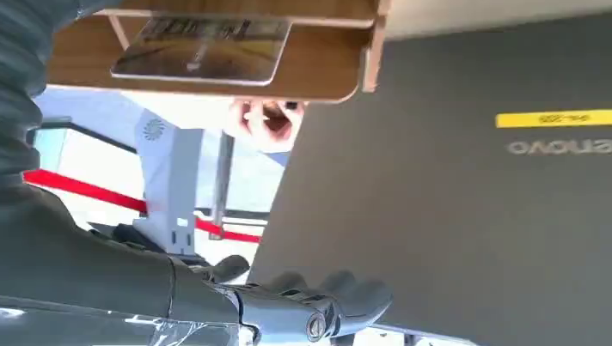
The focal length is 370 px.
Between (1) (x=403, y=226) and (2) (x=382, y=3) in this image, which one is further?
(1) (x=403, y=226)

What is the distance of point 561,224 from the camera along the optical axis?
0.197 m

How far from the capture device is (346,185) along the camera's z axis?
256 millimetres

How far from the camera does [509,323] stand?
0.175m

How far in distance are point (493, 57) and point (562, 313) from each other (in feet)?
0.635

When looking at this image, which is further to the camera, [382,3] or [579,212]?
[579,212]

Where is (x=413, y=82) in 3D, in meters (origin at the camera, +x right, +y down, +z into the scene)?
(0.085, -0.071, 0.299)

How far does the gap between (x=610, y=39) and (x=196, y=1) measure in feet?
0.919

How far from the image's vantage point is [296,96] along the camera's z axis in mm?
158

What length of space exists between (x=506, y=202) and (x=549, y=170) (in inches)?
1.27

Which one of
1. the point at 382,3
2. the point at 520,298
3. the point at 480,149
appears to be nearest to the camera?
the point at 382,3

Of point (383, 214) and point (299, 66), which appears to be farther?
point (383, 214)

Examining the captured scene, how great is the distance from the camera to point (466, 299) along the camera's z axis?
18.8 centimetres

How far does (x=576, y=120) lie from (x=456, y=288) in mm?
133

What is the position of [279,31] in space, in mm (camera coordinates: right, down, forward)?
(-10, -51, 135)

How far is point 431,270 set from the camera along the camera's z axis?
0.203 meters

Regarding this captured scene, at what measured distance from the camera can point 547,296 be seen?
0.178 m

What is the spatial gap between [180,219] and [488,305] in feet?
4.318

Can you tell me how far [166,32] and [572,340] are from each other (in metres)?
0.212

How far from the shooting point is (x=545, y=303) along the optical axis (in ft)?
0.579

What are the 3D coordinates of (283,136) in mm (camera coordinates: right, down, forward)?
(-30, -47, 483)

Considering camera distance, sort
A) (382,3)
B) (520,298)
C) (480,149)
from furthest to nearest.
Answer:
(480,149), (520,298), (382,3)

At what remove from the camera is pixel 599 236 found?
0.188 m
